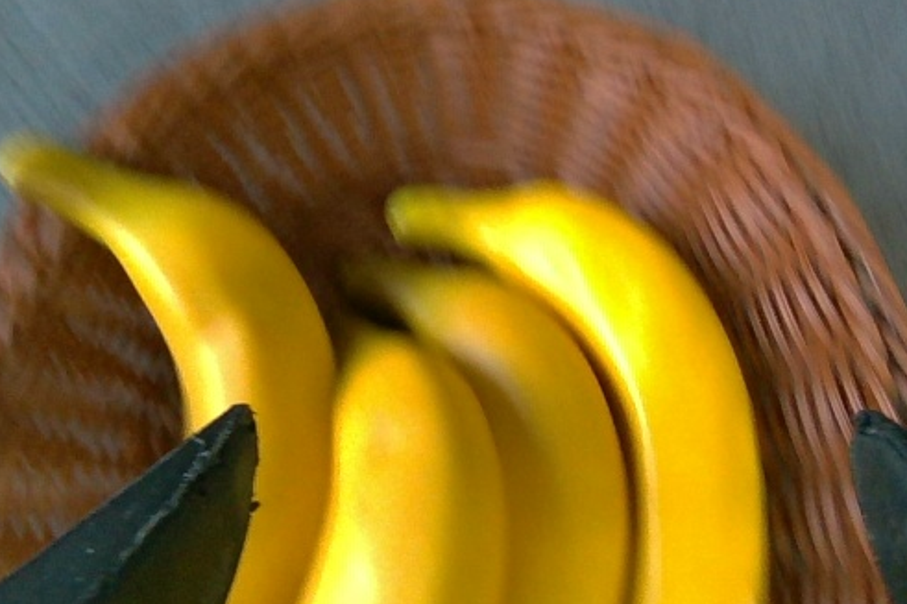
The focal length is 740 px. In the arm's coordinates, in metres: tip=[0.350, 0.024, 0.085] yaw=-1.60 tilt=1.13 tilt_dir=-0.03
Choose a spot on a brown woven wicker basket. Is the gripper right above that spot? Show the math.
Brown woven wicker basket: at (477, 82)
Where the gripper would land: (528, 567)
Offset right in the picture ≈ -0.014 m
Offset up in the picture ≈ 0.140 m
Picture right, in the arm's axes = (cos(yaw), sin(yaw)) = (cos(-1.60), sin(-1.60)) = (-0.029, -1.000)
Picture up, in the arm's axes = (-sin(yaw), cos(yaw)) = (1.000, -0.029)
Move = offset right × picture right + offset up × picture up = -0.014 × (-0.029, -1.000) + 0.140 × (1.000, -0.029) = (0.140, 0.010) m
Target = tip + move = (0.350, 0.024) + (0.140, 0.010) = (0.490, 0.034) m
Length of the move = √(0.140² + 0.010²) = 0.140 m
Lined up (within 0.02 m)? 0.140 ≥ 0.02, so no
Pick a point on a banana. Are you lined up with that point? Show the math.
Banana: at (599, 266)
Where the gripper would land: (528, 567)
Offset right in the picture ≈ 0.020 m
Offset up in the picture ≈ 0.075 m
Picture right, in the arm's axes = (cos(yaw), sin(yaw)) = (cos(-1.60), sin(-1.60)) = (-0.029, -1.000)
Picture up, in the arm's axes = (-sin(yaw), cos(yaw)) = (1.000, -0.029)
Move = offset right × picture right + offset up × picture up = 0.020 × (-0.029, -1.000) + 0.075 × (1.000, -0.029) = (0.074, -0.022) m
Target = tip + move = (0.350, 0.024) + (0.074, -0.022) = (0.424, 0.002) m
Length of the move = √(0.074² + (-0.022)²) = 0.077 m
Lined up (within 0.02 m)? 0.077 ≥ 0.02, so no
